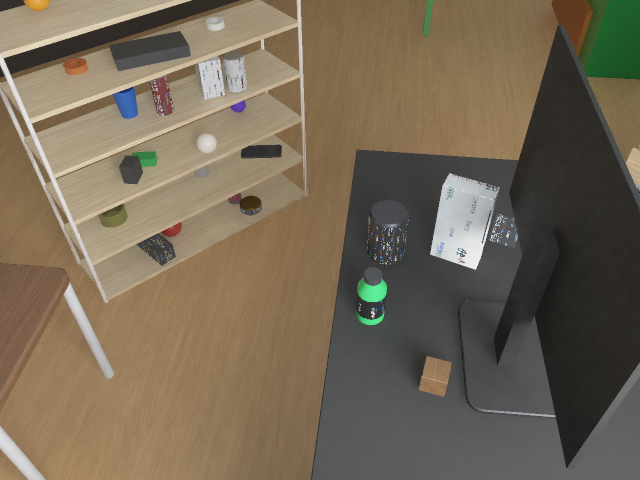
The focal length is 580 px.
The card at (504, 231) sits 46.3 inches from the camera.
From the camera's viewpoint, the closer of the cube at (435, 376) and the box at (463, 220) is the cube.
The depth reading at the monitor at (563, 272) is 29.0 inches.
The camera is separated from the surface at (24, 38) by 54.1 inches.
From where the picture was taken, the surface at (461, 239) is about 42.2 inches away.
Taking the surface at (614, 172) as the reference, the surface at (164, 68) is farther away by 40.3 inches.
